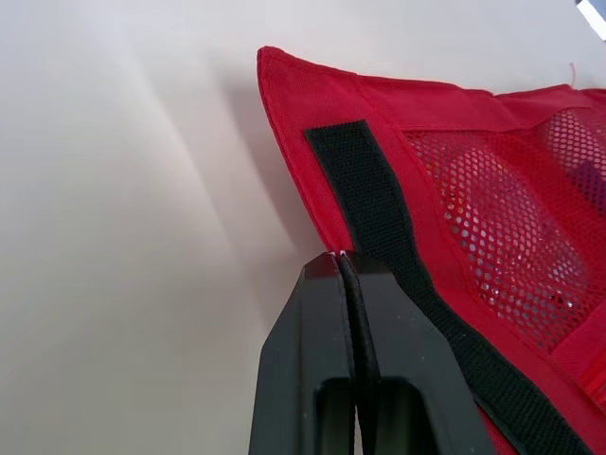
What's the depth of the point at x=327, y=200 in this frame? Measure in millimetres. 111 millimetres
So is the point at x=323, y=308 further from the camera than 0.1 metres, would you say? no
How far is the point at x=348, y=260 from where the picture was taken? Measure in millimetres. 85 millimetres
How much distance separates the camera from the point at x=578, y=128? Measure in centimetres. 21.7 centimetres
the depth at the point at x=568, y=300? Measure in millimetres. 145 millimetres
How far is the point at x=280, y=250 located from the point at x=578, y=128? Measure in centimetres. 20.8 centimetres
